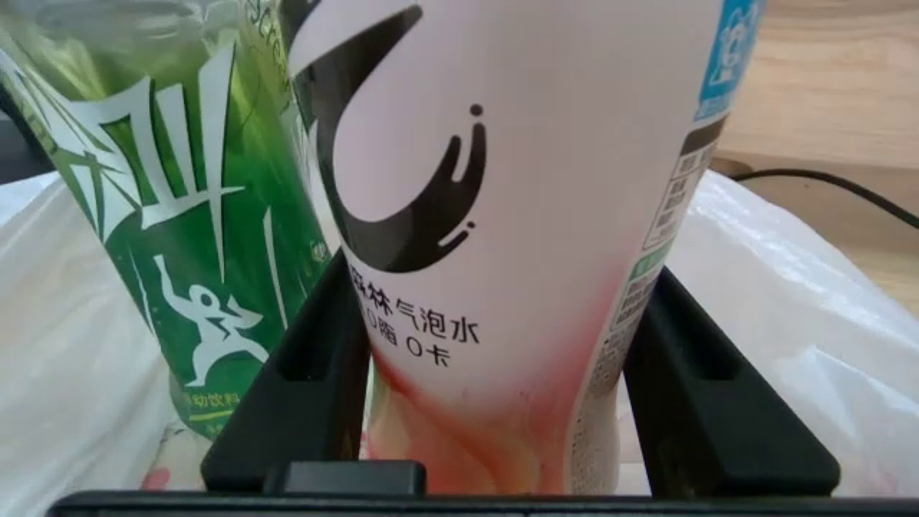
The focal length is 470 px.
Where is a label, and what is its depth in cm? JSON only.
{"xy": [164, 138], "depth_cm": 9.5}
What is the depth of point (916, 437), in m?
0.105
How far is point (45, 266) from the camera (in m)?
0.157
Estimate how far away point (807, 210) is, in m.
0.273
